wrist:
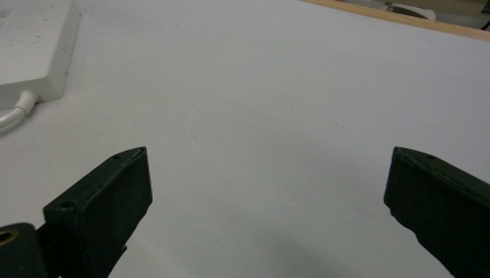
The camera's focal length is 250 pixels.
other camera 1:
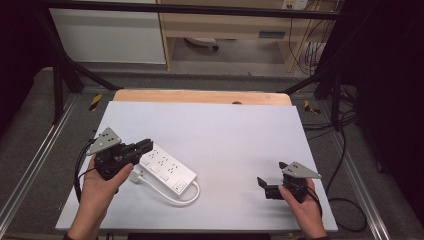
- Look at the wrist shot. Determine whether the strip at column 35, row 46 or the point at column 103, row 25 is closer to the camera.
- Going with the strip at column 35, row 46.
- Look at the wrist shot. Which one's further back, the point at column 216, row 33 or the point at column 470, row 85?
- Looks like the point at column 216, row 33.
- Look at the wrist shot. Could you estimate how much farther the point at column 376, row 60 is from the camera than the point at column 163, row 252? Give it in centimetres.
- 13.1 cm farther.
